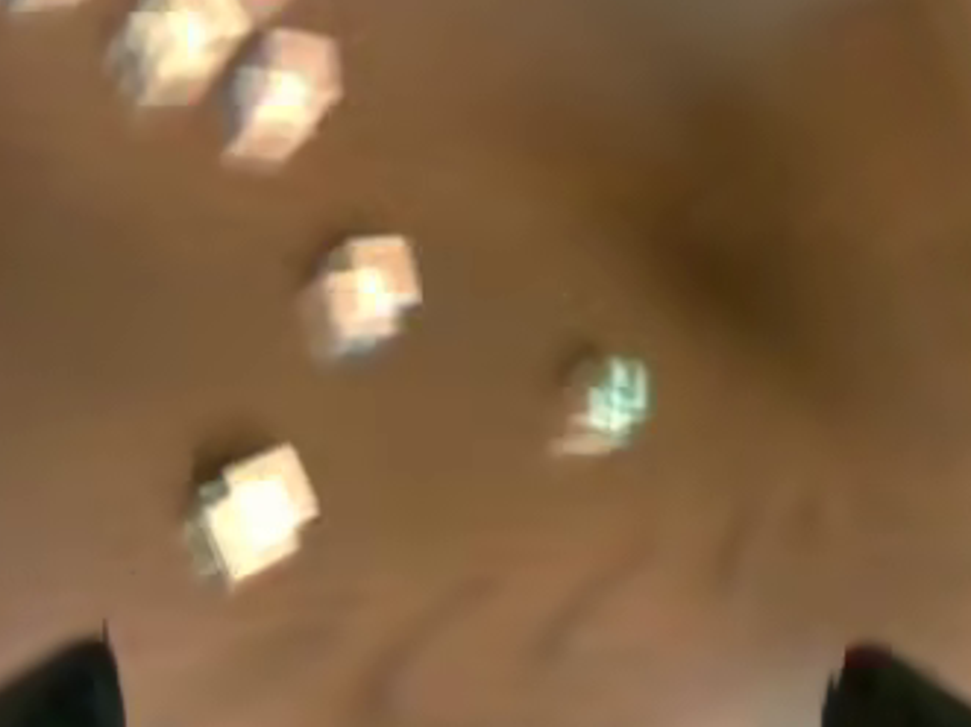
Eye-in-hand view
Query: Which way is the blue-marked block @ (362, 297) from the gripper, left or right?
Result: left
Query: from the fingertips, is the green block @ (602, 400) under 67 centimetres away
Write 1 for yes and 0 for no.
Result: 1
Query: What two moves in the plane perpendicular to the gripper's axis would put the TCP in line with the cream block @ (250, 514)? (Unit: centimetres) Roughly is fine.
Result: left by 8, down by 14
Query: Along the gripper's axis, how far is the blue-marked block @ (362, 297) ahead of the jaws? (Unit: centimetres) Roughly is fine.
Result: 32
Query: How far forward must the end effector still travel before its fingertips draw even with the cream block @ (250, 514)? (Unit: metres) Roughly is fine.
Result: 0.22
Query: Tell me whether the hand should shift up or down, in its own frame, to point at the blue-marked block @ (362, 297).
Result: down
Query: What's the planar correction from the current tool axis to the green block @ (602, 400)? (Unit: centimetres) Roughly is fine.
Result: right by 7, down by 18
